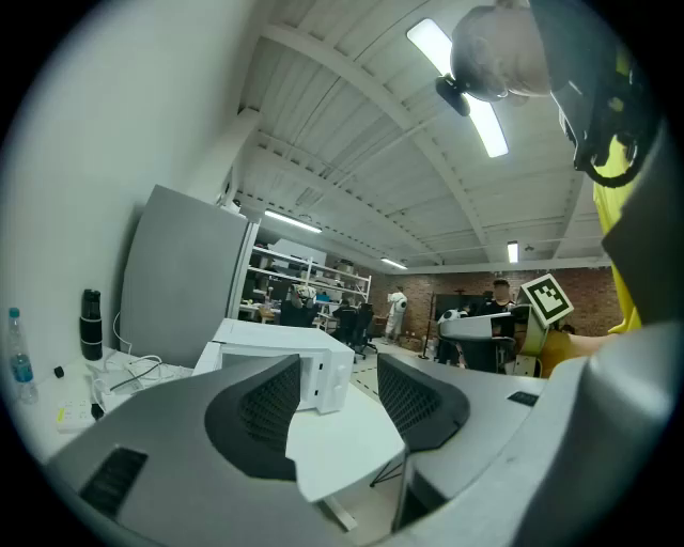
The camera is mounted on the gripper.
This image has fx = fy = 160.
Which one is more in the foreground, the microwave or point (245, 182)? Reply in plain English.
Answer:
Pretty sure it's the microwave.
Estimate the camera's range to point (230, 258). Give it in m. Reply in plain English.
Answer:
Depth: 0.67 metres.
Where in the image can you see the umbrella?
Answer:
I don't see the umbrella anywhere in the frame.
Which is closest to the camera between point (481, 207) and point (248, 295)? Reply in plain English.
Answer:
Point (481, 207), it seems.
